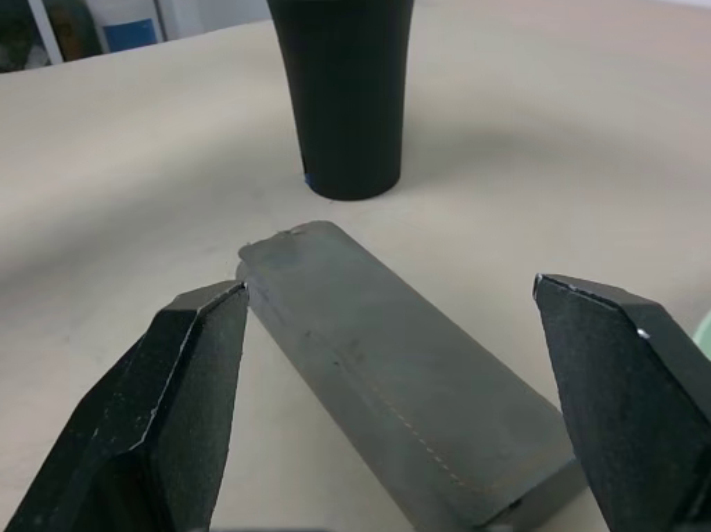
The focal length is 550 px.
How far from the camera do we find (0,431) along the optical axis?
197mm

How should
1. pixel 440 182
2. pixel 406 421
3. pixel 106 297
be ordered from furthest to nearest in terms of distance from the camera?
pixel 440 182 → pixel 106 297 → pixel 406 421

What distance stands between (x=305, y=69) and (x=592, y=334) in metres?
0.223

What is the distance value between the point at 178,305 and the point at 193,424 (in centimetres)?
1.9

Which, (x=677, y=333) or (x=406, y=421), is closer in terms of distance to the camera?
(x=677, y=333)

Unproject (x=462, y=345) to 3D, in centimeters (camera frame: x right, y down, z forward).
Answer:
(3.5, 2.6, 18.1)

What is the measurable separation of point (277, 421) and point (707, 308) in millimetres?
178

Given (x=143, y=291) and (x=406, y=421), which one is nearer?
(x=406, y=421)

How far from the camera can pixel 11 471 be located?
0.184 metres

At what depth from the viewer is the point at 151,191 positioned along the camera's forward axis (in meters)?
0.332

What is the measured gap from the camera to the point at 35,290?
0.261 meters

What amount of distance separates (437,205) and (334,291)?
4.62 inches

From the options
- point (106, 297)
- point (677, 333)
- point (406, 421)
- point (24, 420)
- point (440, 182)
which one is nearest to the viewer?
point (677, 333)

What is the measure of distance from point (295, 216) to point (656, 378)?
24.6cm

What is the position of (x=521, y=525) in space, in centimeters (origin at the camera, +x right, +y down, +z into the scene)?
(4.4, 6.8, 14.8)

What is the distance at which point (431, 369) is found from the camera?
0.174m

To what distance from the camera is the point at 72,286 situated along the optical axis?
0.263 meters

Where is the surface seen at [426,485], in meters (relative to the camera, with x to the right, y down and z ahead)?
(0.018, 0.057, 0.146)

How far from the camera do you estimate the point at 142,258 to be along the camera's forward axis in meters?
0.277

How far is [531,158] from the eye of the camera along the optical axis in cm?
34.0

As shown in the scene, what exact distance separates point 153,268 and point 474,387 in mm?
175

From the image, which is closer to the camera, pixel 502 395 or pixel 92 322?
pixel 502 395

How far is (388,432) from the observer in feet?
0.521
